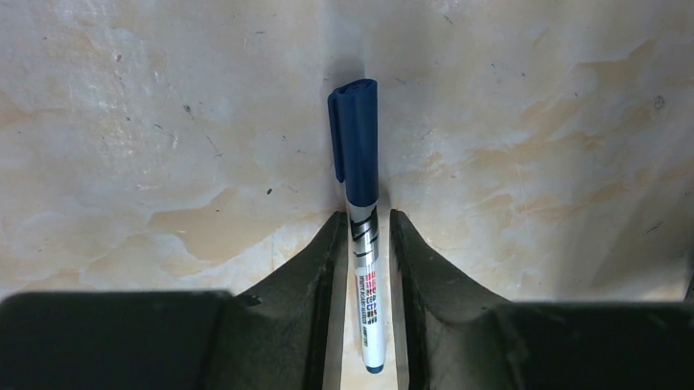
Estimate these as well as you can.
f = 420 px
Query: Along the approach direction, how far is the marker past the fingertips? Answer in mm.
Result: I'd say 12 mm.
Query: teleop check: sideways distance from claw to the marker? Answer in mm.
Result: 4 mm to the left, roughly.
